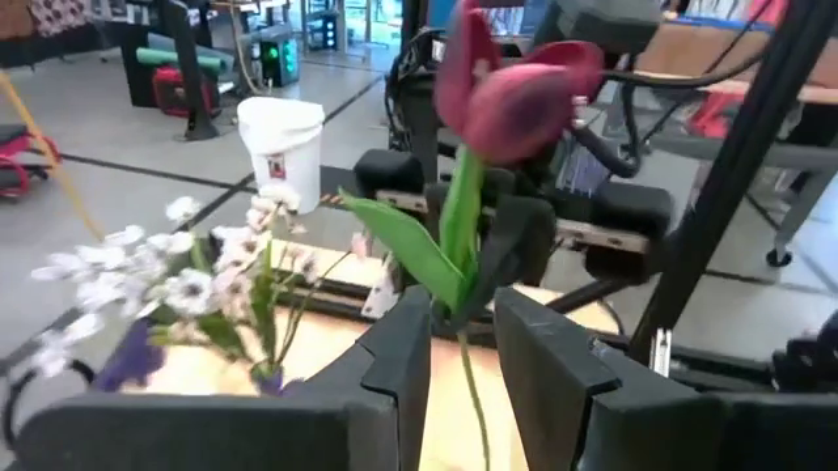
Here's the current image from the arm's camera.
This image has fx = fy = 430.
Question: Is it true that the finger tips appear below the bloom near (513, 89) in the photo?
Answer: Yes

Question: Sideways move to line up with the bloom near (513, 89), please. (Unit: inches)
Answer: Right by 1.1 inches

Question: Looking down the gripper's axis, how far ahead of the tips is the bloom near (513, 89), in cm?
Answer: ~9.0 centimetres

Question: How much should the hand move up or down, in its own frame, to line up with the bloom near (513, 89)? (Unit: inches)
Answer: Up by 2.1 inches

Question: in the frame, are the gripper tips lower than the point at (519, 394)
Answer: No

